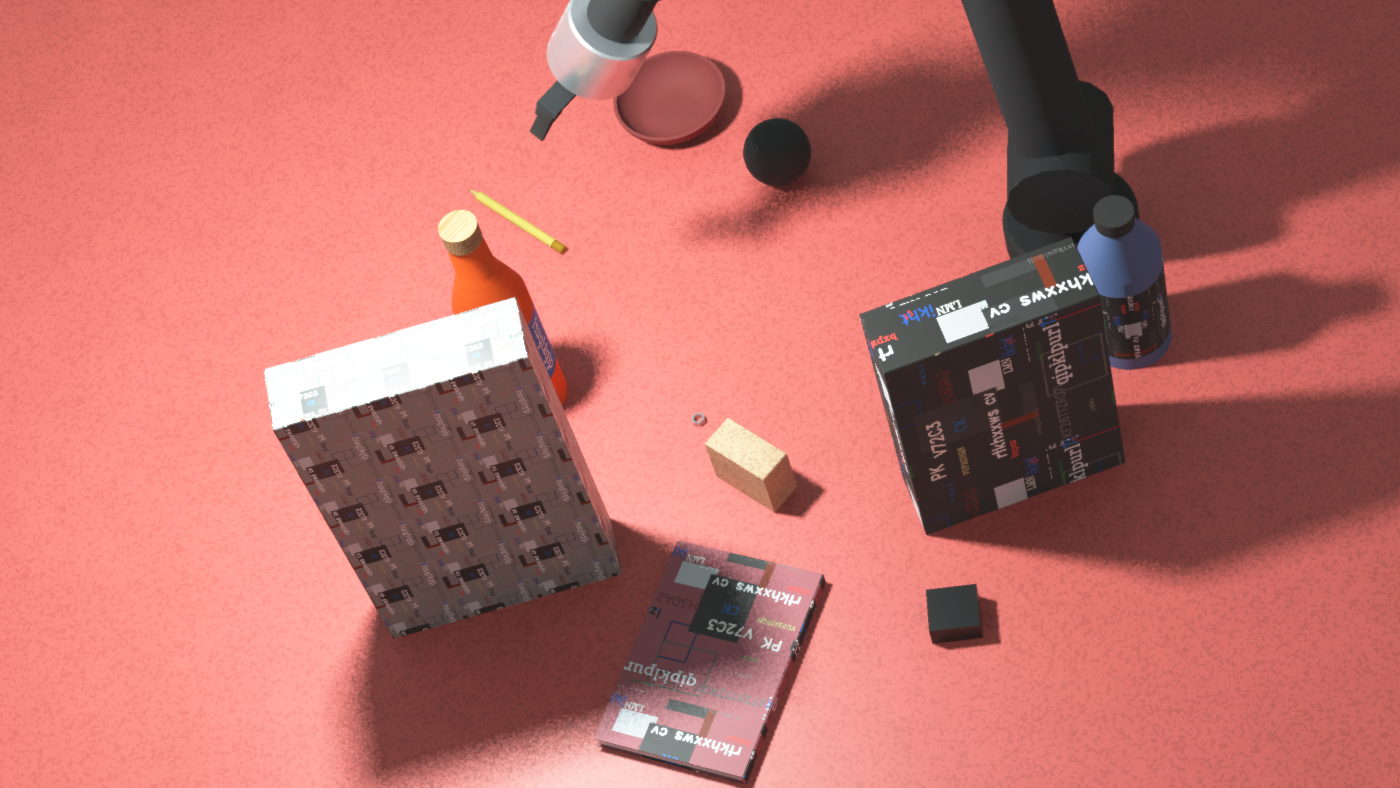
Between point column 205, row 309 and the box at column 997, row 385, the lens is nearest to the box at column 997, row 385.
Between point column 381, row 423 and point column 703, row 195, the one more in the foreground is point column 381, row 423.
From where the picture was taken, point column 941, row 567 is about 229 centimetres away.
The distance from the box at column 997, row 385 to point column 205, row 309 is 75 centimetres.
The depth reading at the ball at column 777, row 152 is 248 centimetres.
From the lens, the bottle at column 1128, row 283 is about 226 centimetres away.
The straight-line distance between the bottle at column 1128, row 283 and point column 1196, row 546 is 20 centimetres.
